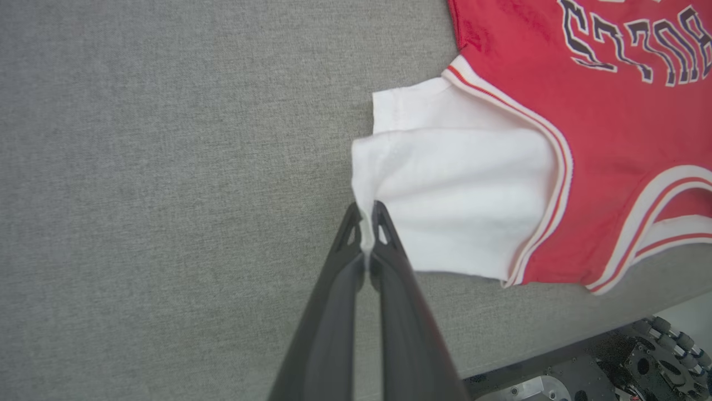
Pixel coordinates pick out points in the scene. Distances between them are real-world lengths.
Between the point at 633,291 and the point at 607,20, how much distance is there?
20.1cm

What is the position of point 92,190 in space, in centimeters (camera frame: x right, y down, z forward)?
(-13.7, 0.0, 13.7)

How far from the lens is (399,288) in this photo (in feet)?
0.226

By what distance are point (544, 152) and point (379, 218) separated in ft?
0.394

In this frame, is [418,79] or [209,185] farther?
[418,79]

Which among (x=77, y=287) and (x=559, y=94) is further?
(x=559, y=94)

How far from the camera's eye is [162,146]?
143mm

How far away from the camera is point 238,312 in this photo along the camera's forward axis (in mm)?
146

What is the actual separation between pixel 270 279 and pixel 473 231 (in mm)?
117

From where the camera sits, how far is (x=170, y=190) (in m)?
0.143

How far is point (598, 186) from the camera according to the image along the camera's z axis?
0.168 m

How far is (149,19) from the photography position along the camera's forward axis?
0.150 meters

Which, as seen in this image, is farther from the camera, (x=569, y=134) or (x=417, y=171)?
(x=569, y=134)

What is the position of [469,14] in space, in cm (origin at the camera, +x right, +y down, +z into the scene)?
(7.3, -11.4, 17.1)

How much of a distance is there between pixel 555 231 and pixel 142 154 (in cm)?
24.2

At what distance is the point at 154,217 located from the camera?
0.462ft

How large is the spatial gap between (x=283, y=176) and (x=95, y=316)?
12.2cm

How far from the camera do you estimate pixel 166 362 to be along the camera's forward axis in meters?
0.140

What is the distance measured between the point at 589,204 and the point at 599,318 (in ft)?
0.296

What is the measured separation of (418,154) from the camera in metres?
0.140

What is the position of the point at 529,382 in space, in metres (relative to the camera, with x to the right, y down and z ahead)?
(0.242, 0.265, 0.362)
